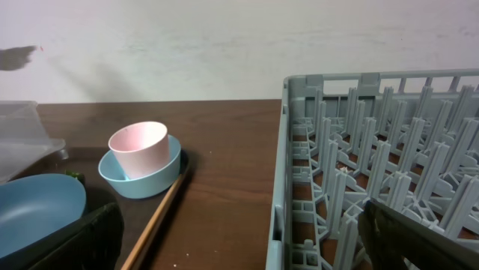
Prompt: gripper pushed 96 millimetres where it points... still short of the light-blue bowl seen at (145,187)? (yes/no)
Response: yes

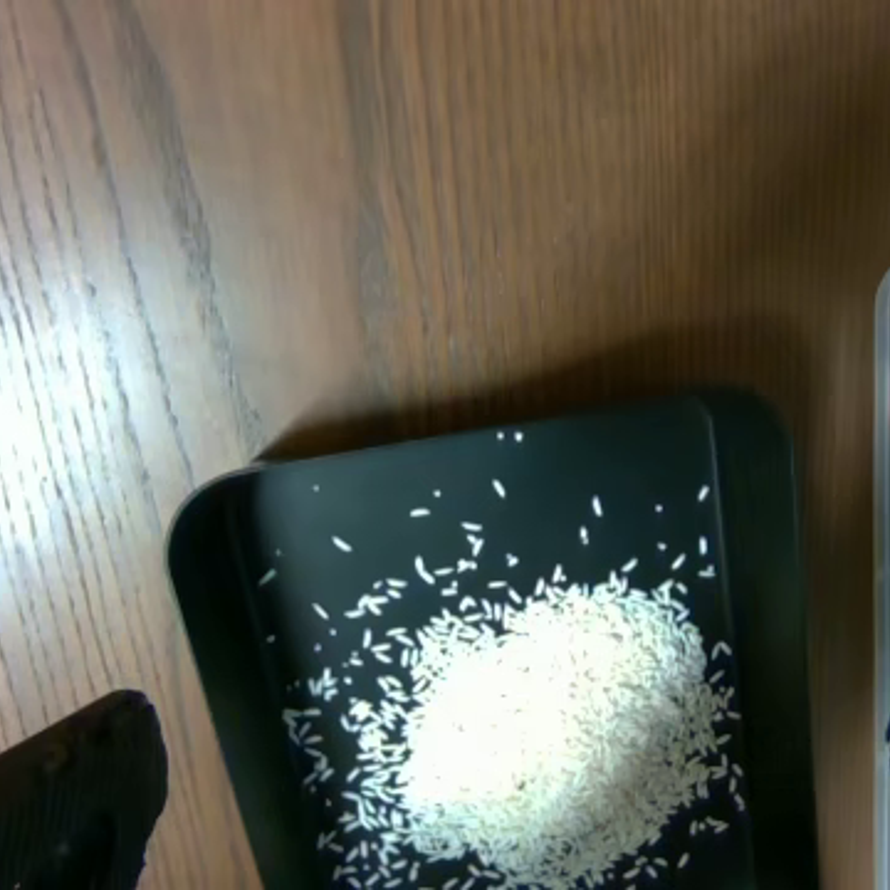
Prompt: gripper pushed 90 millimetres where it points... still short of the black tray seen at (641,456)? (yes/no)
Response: yes

